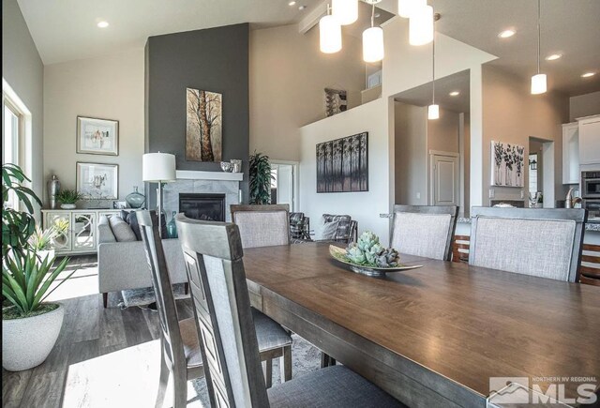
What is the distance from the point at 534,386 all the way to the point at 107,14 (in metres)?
5.88

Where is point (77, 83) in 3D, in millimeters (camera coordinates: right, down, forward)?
(-4132, -2244, 6234)

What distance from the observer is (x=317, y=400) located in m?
0.98

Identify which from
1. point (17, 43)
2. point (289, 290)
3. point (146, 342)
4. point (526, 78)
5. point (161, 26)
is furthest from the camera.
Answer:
point (161, 26)

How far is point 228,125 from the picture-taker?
6.70 m

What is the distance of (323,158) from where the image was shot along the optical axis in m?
7.43

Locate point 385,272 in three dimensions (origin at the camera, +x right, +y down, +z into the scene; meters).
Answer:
(0.36, 0.29, 1.41)

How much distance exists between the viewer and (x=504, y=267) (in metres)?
1.57

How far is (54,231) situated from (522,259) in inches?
243

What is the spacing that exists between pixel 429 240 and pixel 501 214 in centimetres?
44

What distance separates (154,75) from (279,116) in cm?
295

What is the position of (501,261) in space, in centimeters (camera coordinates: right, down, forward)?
(95, 27, 159)

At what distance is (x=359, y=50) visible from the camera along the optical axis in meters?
8.88

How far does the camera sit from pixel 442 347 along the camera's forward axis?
0.72 metres

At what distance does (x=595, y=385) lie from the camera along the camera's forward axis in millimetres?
564

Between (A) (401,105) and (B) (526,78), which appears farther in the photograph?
(A) (401,105)

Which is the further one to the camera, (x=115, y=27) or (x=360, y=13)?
(x=360, y=13)

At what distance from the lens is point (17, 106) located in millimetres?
4230

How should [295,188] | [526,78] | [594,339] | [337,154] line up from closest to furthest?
1. [594,339]
2. [526,78]
3. [337,154]
4. [295,188]

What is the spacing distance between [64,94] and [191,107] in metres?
2.29

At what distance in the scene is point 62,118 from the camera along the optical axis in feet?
20.0

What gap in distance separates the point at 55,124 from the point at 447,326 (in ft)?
23.8

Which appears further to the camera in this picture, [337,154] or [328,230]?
[337,154]
